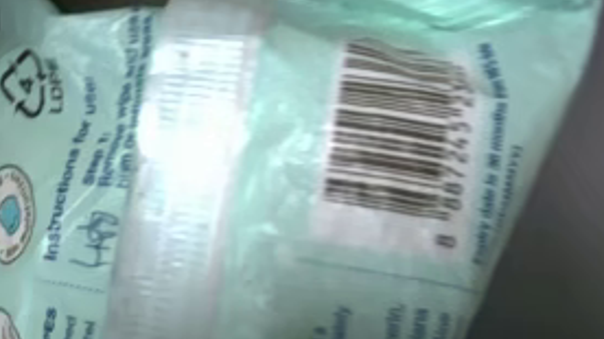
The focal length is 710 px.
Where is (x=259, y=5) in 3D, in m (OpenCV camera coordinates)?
(-0.005, -0.018, 0.080)

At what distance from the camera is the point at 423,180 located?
7.7 cm

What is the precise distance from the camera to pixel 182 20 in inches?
3.05

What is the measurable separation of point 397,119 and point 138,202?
29 millimetres

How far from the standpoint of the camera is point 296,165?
0.075 metres

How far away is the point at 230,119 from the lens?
0.248 feet

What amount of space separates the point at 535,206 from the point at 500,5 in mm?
36

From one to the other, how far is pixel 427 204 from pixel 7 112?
2.13 inches

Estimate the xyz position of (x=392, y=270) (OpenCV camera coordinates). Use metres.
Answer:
(0.009, 0.011, 0.076)

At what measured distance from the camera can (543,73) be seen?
86 millimetres

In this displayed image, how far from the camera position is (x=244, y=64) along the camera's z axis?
0.250 ft

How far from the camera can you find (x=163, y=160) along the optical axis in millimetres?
75

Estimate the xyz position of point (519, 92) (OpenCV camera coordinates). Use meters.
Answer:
(0.024, -0.009, 0.084)

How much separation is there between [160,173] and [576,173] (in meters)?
0.069

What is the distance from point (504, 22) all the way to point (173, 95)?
4.2 centimetres

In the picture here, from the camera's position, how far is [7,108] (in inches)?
3.53

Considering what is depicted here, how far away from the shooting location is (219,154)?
75mm
